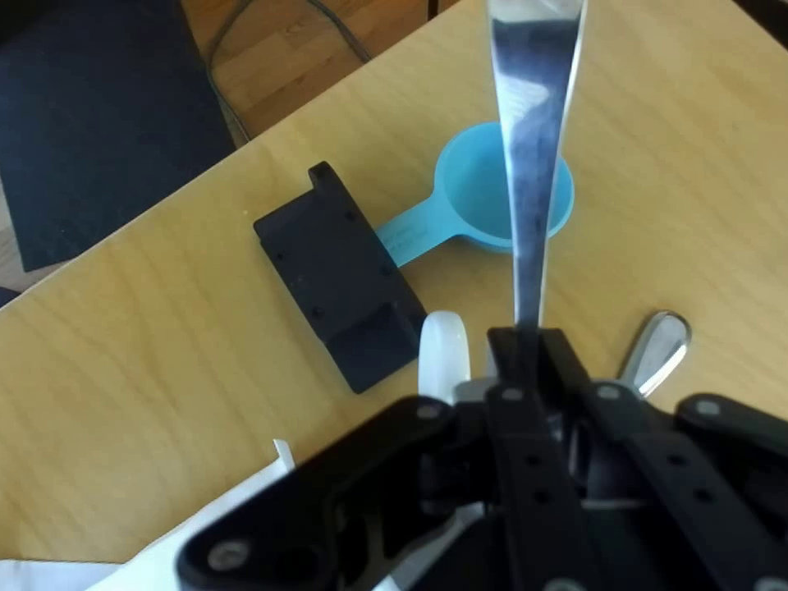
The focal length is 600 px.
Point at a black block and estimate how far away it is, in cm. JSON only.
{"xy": [335, 280], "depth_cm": 25.9}
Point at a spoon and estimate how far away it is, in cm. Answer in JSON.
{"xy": [532, 156], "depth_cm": 15.9}
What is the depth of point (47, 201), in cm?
108.2
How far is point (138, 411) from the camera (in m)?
0.28
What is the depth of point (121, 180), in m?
1.11
